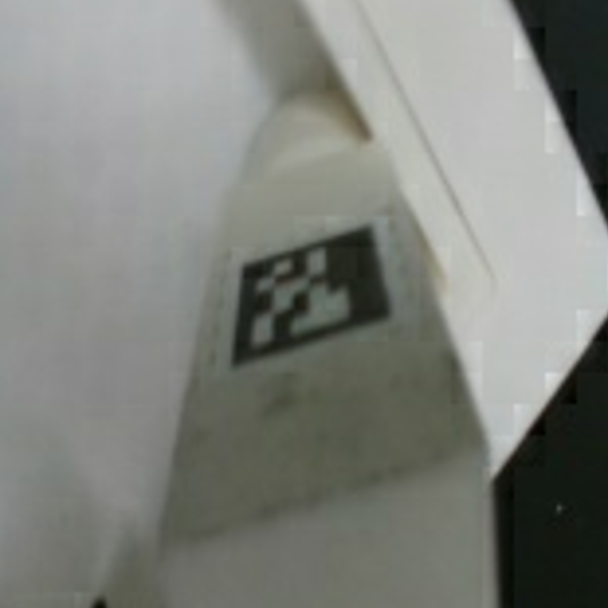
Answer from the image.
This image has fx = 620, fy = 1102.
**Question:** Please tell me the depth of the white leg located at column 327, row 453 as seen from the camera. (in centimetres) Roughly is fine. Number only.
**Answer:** 6

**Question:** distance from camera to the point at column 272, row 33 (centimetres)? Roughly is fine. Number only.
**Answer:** 14

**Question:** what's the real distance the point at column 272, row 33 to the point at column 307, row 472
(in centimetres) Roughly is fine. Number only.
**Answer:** 9

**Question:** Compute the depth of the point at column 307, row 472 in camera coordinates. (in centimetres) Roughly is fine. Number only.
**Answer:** 6

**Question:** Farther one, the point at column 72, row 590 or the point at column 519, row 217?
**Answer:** point at column 72, row 590

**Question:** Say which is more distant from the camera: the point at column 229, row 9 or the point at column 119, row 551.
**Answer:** point at column 119, row 551

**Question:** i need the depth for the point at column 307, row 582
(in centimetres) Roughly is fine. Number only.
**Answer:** 6

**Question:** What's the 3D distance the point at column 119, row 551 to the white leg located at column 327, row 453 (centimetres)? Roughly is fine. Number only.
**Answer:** 12

